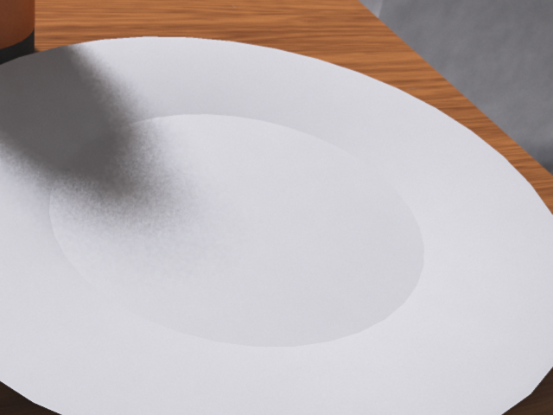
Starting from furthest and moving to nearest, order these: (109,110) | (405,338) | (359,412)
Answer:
(109,110) → (405,338) → (359,412)

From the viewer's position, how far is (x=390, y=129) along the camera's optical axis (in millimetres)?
349

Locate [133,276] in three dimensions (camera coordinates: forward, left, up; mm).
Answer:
(255, 44, -21)

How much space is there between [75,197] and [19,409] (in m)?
0.09

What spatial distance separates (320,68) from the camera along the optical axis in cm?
37.6

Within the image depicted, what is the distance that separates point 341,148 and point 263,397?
0.490 ft

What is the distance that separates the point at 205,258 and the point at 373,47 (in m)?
0.22

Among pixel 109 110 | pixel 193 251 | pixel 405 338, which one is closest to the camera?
pixel 405 338

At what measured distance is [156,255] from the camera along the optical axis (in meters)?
0.27

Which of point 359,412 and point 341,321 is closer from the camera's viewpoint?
point 359,412

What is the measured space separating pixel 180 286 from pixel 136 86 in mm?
117

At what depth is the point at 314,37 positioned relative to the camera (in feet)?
1.45

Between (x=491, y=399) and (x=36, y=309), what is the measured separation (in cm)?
12.8

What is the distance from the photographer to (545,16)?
149.3 centimetres

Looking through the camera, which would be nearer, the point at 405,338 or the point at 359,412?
the point at 359,412

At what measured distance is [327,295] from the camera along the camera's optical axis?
0.27 m

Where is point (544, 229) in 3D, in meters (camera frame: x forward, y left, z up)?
(0.300, -0.098, -0.008)

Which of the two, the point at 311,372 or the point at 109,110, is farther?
the point at 109,110

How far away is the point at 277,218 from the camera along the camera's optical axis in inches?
11.57

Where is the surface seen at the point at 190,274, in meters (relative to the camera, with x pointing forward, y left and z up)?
(0.261, 0.027, -0.021)

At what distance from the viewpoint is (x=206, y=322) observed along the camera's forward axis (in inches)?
9.63

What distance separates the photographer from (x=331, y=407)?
21.6 cm

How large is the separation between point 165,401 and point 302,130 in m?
0.17
